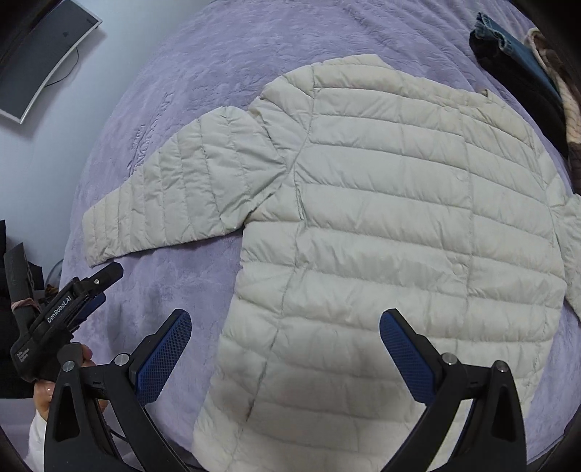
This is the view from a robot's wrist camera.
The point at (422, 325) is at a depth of 140 millimeters.
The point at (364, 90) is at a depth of 181 millimeters.
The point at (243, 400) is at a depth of 160 millimeters.
